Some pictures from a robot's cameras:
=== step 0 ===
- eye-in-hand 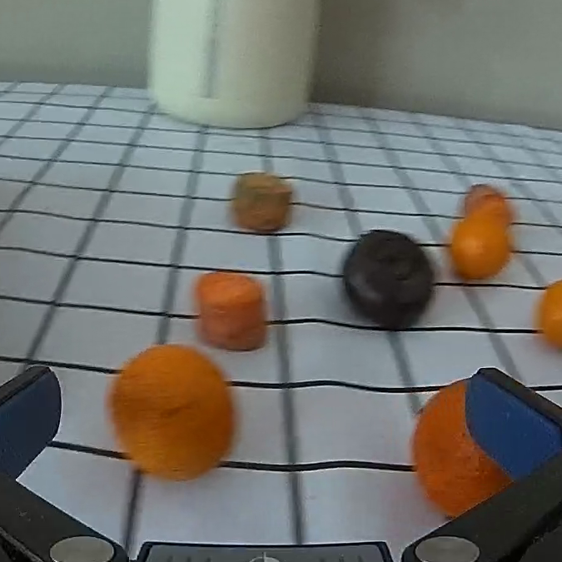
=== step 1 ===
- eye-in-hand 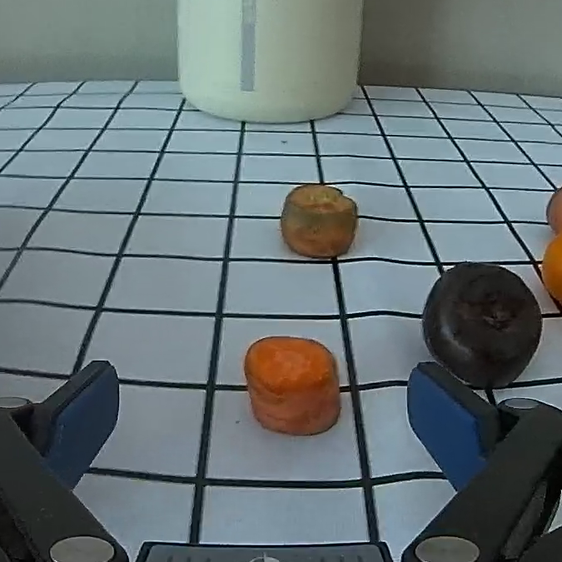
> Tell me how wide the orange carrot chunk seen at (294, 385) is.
~26 mm
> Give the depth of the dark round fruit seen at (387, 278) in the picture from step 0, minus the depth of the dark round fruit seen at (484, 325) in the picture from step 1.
58 mm
